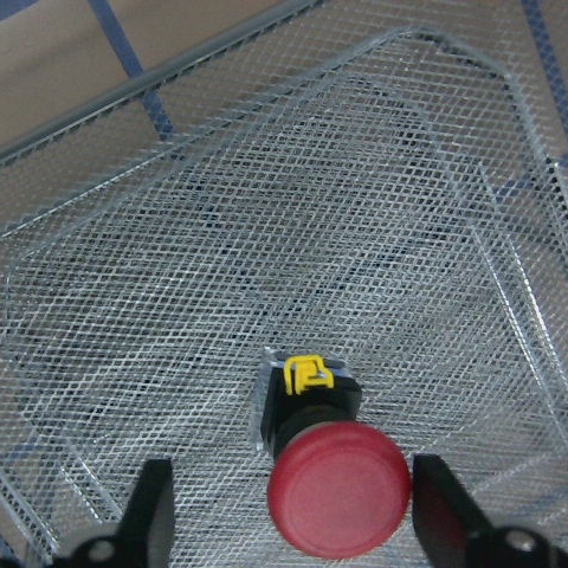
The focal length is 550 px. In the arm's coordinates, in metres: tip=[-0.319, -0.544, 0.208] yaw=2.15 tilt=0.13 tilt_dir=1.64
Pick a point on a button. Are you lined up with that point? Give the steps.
Button: at (336, 478)
Spot straight below the gripper: (291, 482)
Gap right in the image ~ 0.013 m
Gap up in the image ~ 0.001 m
Image right, in the arm's axes = (cos(yaw), sin(yaw)) = (cos(2.15), sin(2.15)) = (-0.547, 0.837)
Image up, in the arm's axes = (-sin(yaw), cos(yaw)) = (-0.837, -0.547)
Move = gap right * image right + gap up * image up = 0.013 * (-0.547, 0.837) + 0.001 * (-0.837, -0.547) = (-0.008, 0.010) m
New position = tip + move = (-0.319, -0.544) + (-0.008, 0.010) = (-0.327, -0.534) m
Distance to move = sqrt((-0.008)**2 + 0.010**2) = 0.013 m
Lined up (within 0.02 m)? 0.013 < 0.02, so yes
